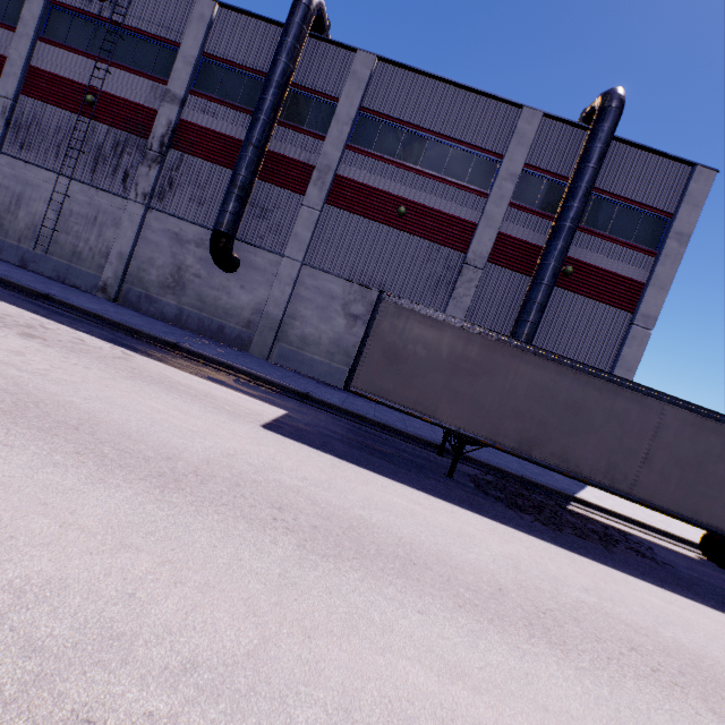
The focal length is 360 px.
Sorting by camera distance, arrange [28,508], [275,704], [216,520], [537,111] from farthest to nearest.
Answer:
1. [537,111]
2. [216,520]
3. [28,508]
4. [275,704]

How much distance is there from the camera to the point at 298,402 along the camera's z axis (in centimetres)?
1197

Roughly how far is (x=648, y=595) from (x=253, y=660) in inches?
302

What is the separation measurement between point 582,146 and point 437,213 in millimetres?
6276

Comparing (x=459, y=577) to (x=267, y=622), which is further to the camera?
(x=459, y=577)

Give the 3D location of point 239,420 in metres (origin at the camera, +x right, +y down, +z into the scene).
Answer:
(-2.70, 1.28, 7.95)

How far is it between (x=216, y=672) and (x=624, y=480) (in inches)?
401

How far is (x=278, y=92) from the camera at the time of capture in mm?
15344

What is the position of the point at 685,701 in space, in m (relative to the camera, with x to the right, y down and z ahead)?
(3.64, 3.82, 4.08)

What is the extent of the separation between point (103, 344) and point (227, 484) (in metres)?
7.57

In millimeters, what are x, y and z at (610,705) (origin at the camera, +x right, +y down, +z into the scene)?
(2451, 3394, 3590)

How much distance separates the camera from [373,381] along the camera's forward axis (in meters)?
9.70

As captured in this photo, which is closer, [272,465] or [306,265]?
[272,465]

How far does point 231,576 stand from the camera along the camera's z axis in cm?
343

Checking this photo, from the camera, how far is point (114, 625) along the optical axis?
8.41 ft

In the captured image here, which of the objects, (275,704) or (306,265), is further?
(306,265)

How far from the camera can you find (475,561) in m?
5.54

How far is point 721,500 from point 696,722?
24.5ft

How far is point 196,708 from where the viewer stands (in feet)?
7.38

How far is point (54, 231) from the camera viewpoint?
17.8m

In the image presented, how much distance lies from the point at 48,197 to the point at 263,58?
12.5 meters

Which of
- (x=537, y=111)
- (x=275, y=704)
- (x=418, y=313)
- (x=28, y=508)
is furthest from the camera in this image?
(x=537, y=111)

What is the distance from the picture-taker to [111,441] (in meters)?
5.06
